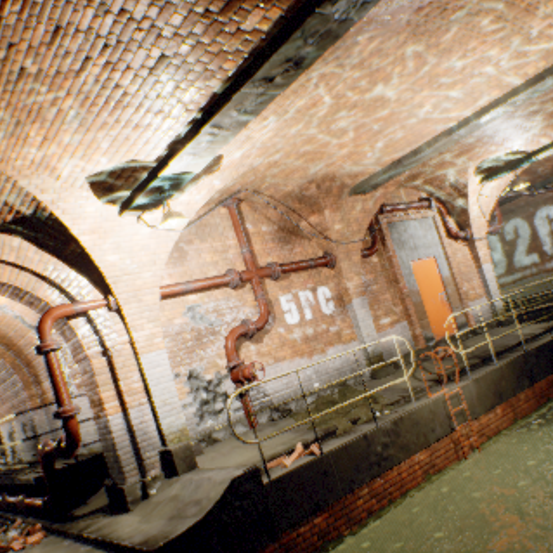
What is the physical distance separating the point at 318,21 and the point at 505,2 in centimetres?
304

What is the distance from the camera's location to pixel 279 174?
34.3ft

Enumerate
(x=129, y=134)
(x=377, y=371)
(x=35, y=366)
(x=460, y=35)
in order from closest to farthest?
(x=129, y=134), (x=460, y=35), (x=377, y=371), (x=35, y=366)

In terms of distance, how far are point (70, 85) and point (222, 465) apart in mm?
5816

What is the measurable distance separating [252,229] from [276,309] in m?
1.69

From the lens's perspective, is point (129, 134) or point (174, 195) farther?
point (174, 195)

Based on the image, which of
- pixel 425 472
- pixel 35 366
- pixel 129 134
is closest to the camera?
pixel 129 134

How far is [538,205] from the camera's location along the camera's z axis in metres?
23.4

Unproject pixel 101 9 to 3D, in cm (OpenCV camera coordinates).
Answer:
(-141, -215, 480)

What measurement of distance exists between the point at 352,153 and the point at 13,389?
11860 millimetres

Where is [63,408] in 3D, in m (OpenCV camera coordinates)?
(-3.09, 1.96, 8.17)

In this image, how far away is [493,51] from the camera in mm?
7712

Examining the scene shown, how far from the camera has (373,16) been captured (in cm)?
575

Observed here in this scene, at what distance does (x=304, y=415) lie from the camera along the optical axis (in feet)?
33.0

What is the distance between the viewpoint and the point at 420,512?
28.8 feet

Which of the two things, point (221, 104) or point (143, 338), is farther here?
point (143, 338)

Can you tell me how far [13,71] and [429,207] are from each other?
1151 cm

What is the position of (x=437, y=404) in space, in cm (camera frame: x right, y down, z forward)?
(291, 232, 964)

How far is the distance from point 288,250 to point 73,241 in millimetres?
4626

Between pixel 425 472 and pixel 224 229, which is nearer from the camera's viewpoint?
pixel 425 472

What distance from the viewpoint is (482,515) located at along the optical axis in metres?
9.59

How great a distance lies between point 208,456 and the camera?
898cm

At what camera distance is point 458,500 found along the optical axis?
30.7ft
